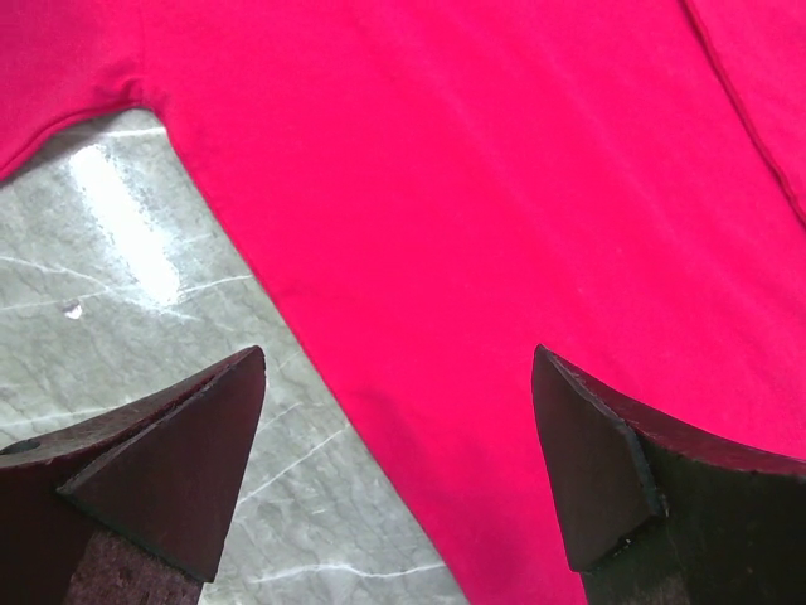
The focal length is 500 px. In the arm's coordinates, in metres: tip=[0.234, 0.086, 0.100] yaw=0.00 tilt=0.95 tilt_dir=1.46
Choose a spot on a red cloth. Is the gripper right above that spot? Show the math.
Red cloth: pixel (455, 185)
Going straight down, the gripper lands at: (376, 350)
Offset right in the image ≈ 0.039 m
Offset up in the image ≈ 0.081 m
Image right, in the arm's axes = (cos(yaw), sin(yaw)) = (cos(0.00), sin(0.00)) = (1.000, 0.000)
Image up, in the arm's axes = (-sin(yaw), cos(yaw)) = (0.000, 1.000)
Move = offset right · image right + offset up · image up = 0.039 · (1.000, 0.000) + 0.081 · (0.000, 1.000) = (0.039, 0.081) m
Target = tip + move = (0.234, 0.086) + (0.039, 0.081) = (0.273, 0.167) m
Distance to move = √(0.039² + 0.081²) = 0.090 m
Lined up (within 0.02 m)? 0.090 ≥ 0.02, so no
